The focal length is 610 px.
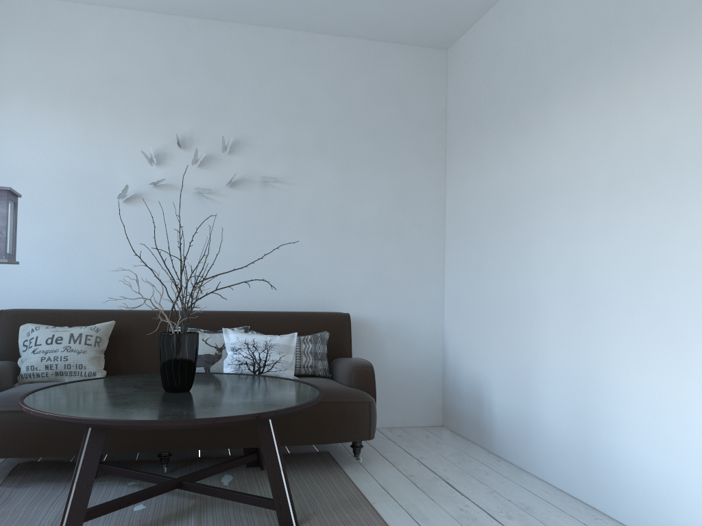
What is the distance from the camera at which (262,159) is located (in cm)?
420

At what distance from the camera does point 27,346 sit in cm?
344

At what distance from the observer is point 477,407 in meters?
3.94

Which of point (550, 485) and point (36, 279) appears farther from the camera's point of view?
point (36, 279)

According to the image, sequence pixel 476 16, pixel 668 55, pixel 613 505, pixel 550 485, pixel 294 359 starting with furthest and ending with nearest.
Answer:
pixel 476 16
pixel 294 359
pixel 550 485
pixel 613 505
pixel 668 55

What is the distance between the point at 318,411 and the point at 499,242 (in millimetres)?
1500

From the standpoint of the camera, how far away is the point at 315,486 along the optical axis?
300cm

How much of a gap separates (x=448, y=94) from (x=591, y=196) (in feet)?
6.53

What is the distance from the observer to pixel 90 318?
367 centimetres

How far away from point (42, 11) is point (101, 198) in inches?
48.5

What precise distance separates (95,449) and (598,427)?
2.15 meters

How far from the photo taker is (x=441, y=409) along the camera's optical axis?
4.48 metres

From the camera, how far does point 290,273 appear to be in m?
4.23

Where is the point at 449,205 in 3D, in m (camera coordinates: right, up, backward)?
(0.72, 0.50, -4.47)

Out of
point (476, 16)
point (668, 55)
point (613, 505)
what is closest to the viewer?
point (668, 55)

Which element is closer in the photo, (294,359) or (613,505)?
(613,505)

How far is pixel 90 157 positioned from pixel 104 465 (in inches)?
78.4

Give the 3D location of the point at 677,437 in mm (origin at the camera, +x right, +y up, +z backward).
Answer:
(1247, -623, -2320)

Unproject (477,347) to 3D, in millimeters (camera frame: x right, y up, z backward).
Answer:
(825, -479, -3965)

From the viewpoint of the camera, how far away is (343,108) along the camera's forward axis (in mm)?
4357

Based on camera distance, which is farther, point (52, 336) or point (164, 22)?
point (164, 22)

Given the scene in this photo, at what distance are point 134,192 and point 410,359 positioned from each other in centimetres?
222

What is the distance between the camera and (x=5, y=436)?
287cm
